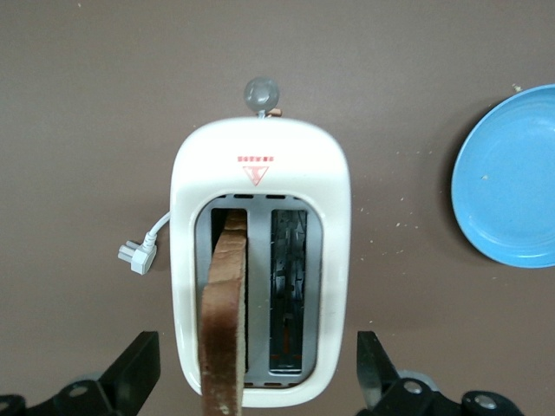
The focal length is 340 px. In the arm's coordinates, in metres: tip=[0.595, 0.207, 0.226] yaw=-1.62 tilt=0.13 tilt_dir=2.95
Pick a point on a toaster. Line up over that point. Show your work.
Toaster: at (260, 148)
Where the gripper would land: (268, 274)
Offset right in the picture ≈ -0.001 m
Offset up in the picture ≈ 0.089 m
Picture right, in the arm's axes = (cos(yaw), sin(yaw)) = (cos(-1.62), sin(-1.62)) = (-0.049, -0.999)
Picture up, in the arm's axes = (-sin(yaw), cos(yaw)) = (0.999, -0.049)
Move = offset right × picture right + offset up × picture up = -0.001 × (-0.049, -0.999) + 0.089 × (0.999, -0.049) = (0.089, -0.003) m
Target = tip + move = (0.595, 0.207) + (0.089, -0.003) = (0.684, 0.204) m
Length of the move = √(0.089² + (-0.003)²) = 0.089 m
Lined up before moving (within 0.02 m)? 0.089 ≥ 0.02, so no
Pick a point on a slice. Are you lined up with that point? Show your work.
Slice: at (226, 287)
Where the gripper would land: (268, 274)
Offset right in the picture ≈ -0.018 m
Offset up in the picture ≈ 0.018 m, ignoring height (the point only appears below the landing spot because of the viewpoint)
Picture right, in the arm's axes = (cos(yaw), sin(yaw)) = (cos(-1.62), sin(-1.62)) = (-0.049, -0.999)
Picture up, in the arm's axes = (-sin(yaw), cos(yaw)) = (0.999, -0.049)
Move = offset right × picture right + offset up × picture up = -0.018 × (-0.049, -0.999) + 0.018 × (0.999, -0.049) = (0.019, 0.017) m
Target = tip + move = (0.595, 0.207) + (0.019, 0.017) = (0.614, 0.224) m
Length of the move = √(0.019² + 0.017²) = 0.025 m
Lined up (within 0.02 m)? 0.025 ≥ 0.02, so no
